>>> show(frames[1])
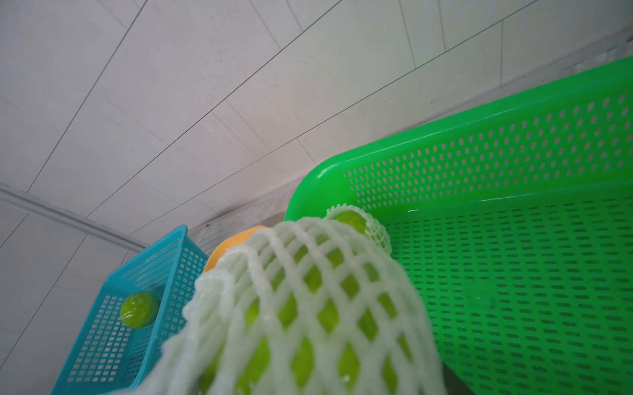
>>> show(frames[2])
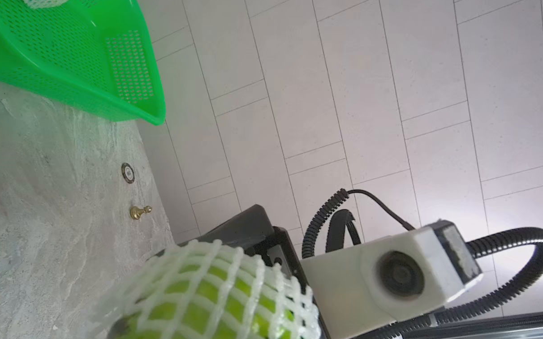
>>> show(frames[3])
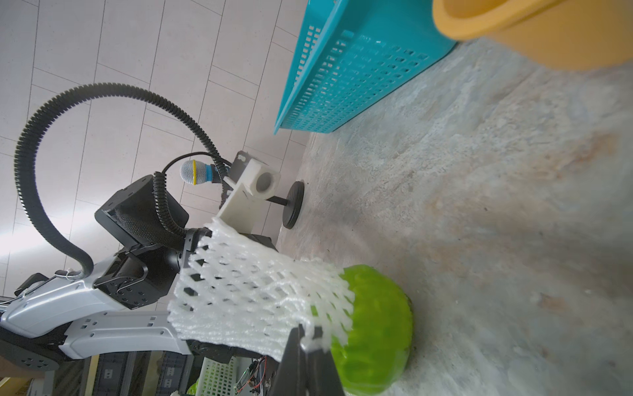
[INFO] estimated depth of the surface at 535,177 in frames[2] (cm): 69
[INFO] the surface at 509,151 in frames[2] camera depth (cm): 68
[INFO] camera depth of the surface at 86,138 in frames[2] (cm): 46
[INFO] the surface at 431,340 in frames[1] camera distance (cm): 8
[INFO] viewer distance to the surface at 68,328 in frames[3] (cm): 36
